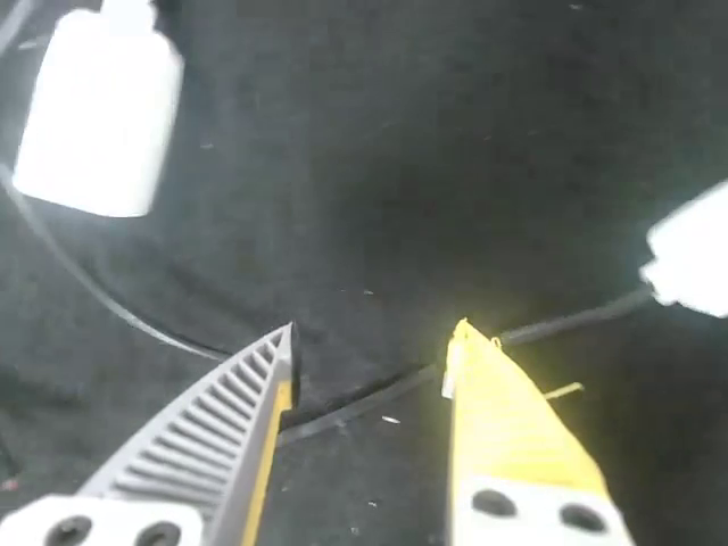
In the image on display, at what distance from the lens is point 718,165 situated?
0.153 m

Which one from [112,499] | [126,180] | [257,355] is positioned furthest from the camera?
[126,180]

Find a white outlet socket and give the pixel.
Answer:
(104,114)

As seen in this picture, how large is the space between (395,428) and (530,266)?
6.5 centimetres

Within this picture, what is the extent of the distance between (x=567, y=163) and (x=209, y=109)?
10.7 cm

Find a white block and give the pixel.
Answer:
(694,262)

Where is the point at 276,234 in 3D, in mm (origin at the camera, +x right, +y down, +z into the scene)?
(-23, -10, 157)

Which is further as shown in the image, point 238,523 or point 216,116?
point 216,116

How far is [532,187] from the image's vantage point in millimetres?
154

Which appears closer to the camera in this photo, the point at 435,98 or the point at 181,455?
the point at 181,455

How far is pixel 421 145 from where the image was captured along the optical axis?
154mm

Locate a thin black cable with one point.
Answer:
(364, 403)

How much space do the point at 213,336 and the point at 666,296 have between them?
13.7 centimetres

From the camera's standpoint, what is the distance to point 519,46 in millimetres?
150

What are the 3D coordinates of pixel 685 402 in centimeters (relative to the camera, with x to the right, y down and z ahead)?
(10.3, 4.2, 16.1)

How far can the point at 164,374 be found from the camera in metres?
0.162

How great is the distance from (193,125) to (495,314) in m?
0.107

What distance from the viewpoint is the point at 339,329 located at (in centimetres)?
16.0

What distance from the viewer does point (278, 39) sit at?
0.151m

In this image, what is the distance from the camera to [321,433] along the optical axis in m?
0.164
